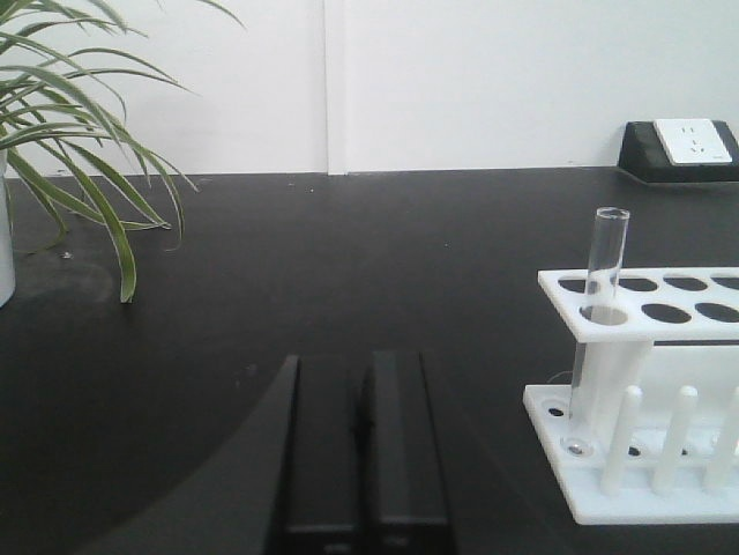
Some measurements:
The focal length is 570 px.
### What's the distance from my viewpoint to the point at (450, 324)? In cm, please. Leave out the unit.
46.8

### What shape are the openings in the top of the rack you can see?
The openings are round.

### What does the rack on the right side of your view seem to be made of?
White plastic

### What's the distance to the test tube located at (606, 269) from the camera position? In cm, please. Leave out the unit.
29.1

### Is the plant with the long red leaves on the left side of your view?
The plant is on the left, but its long leaves are green rather than red.

